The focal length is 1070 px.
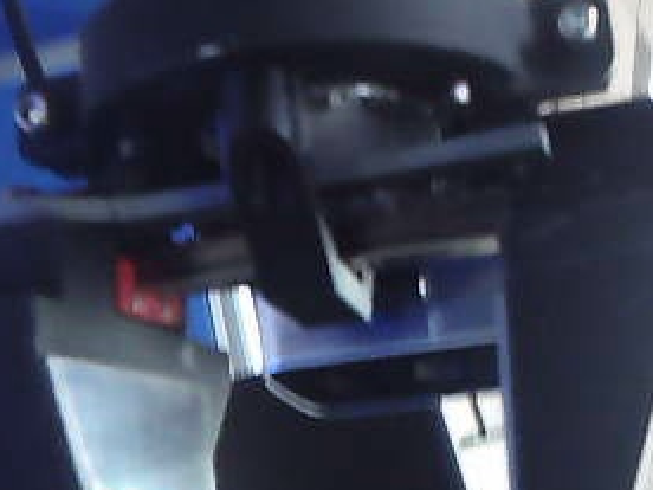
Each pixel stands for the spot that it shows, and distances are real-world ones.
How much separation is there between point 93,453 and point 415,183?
52 mm

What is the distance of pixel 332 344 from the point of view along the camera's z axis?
0.216 meters

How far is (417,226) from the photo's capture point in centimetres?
14.4

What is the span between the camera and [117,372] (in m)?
0.140

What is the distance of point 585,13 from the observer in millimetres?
140

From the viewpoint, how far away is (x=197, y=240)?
15.1 cm

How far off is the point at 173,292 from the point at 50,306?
1.12 inches

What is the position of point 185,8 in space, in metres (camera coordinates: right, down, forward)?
(-0.017, -0.029, 0.133)

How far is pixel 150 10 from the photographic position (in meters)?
0.135

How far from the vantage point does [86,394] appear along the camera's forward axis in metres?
0.133

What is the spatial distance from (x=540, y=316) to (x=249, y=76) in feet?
0.153

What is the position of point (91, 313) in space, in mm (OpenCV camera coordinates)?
(-29, 8, 136)

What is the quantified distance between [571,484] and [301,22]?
0.208 ft

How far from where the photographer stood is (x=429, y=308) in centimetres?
20.6

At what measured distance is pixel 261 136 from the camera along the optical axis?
0.130 m

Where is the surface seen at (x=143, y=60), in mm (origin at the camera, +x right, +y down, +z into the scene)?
(-22, -23, 134)
